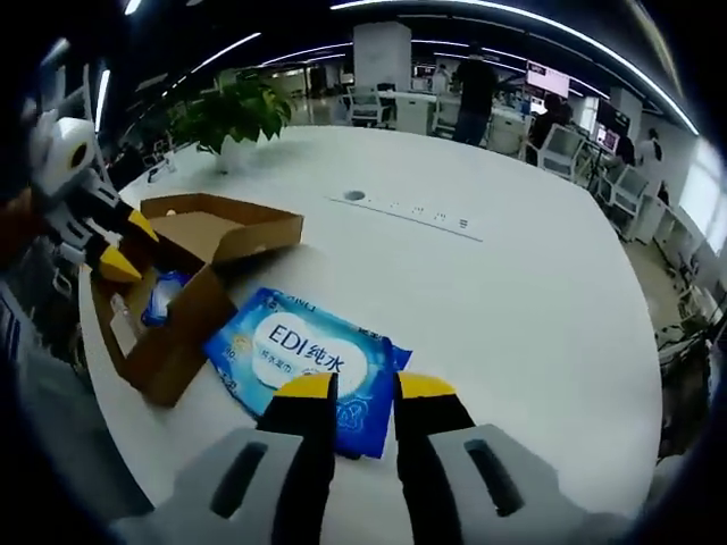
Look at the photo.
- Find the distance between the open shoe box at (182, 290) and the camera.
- 17.7 cm
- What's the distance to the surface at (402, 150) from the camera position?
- 67.0 cm
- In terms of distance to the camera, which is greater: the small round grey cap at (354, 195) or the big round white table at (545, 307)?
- The small round grey cap
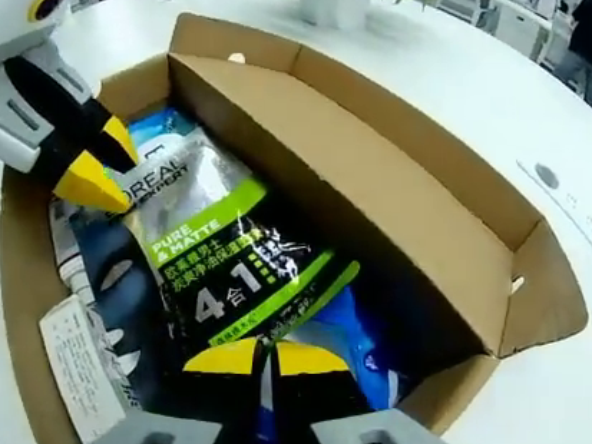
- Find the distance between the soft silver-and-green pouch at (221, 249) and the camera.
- 14.6 cm
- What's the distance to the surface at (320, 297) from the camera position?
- 13.0 cm
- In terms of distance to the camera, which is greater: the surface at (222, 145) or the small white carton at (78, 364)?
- The surface at (222, 145)
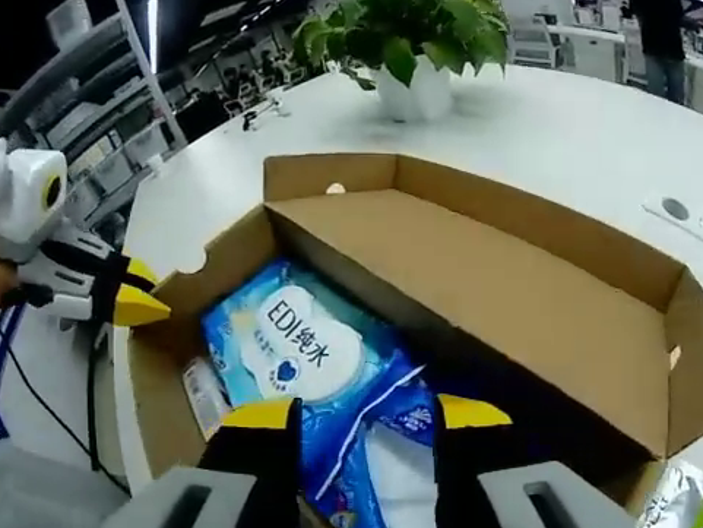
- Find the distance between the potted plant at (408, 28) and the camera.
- 35.9 cm
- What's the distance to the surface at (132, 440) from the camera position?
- 21.1 cm
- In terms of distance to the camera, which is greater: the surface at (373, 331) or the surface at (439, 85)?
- The surface at (439, 85)
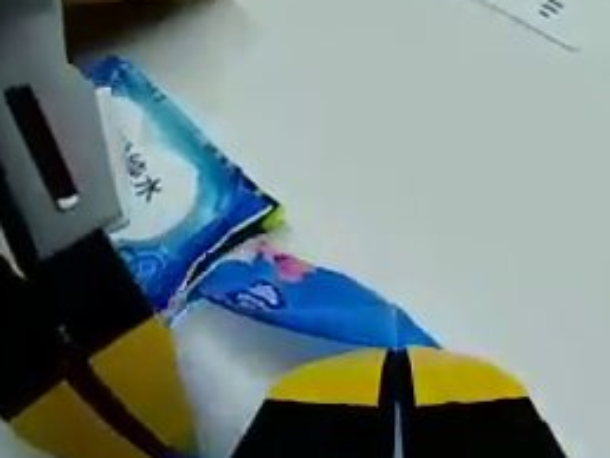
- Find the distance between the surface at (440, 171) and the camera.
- 27.4 cm
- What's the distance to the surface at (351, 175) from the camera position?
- 28.1 cm
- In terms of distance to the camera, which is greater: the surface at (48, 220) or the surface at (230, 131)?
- The surface at (230, 131)
